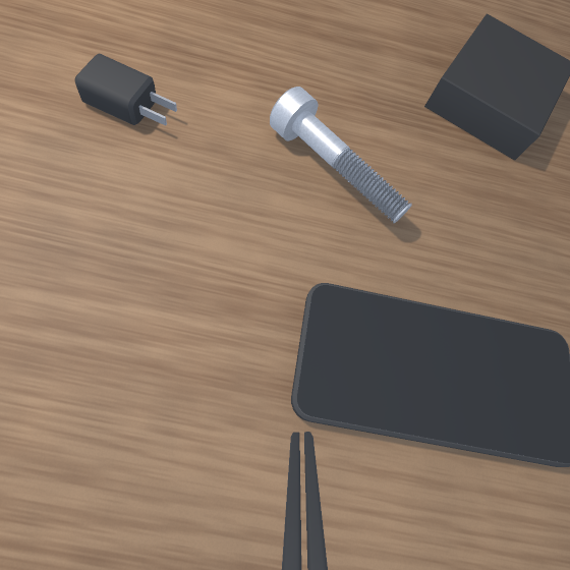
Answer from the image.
Prompt: Teleop check — nudging the hand 7.3 inches forward, would it still be short of the phone at (433, 376)? Return a boolean.
Response: false

Prompt: How far to the left or right of where the gripper is pointing is the phone at (433, 376)? I need it in inches. Digits only. Use signs: + is right.
Response: 2.9

Prompt: If the end effector should aim straight at the plug at (120, 91), what in-plane move is needed? I need it in inches. Digits only. Positive means right and down.
Response: (-4.1, -3.1)

